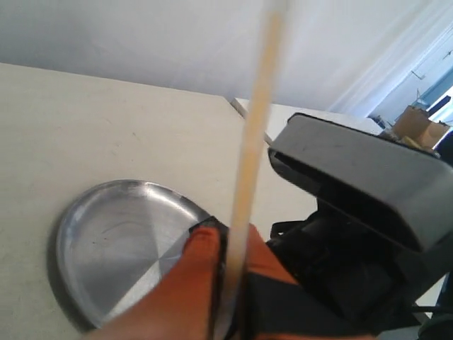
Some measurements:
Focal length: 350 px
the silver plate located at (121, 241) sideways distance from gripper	left: 13.4 cm
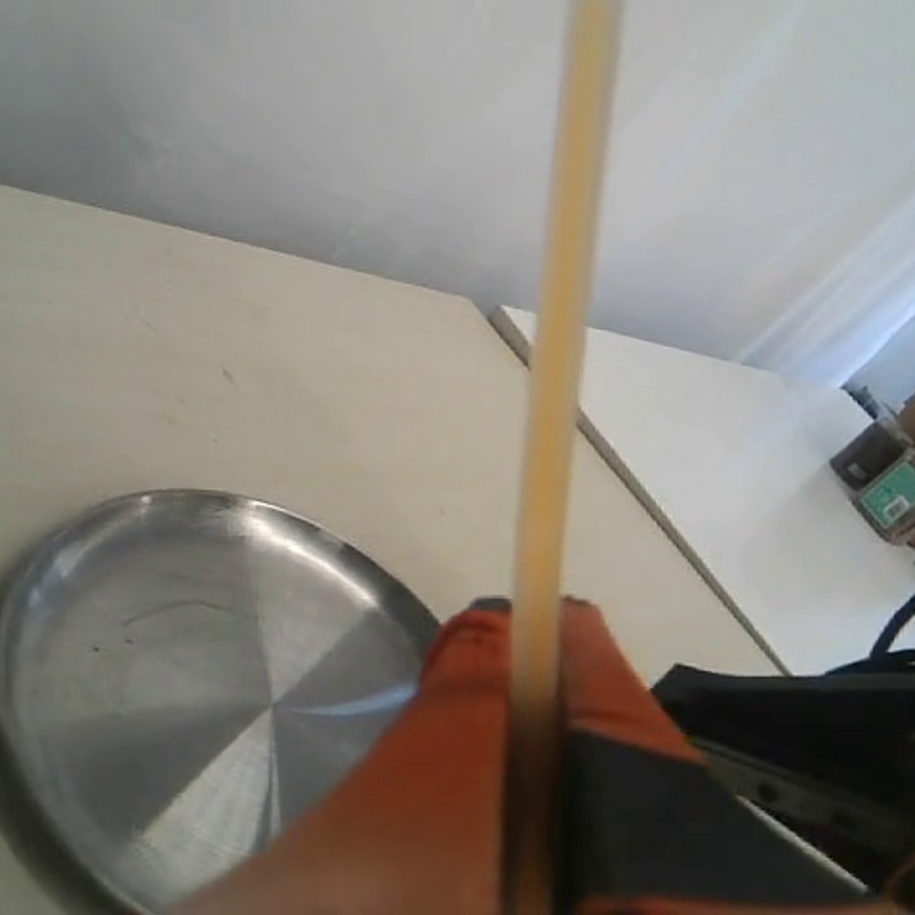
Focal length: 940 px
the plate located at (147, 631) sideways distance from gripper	left: 17.7 cm
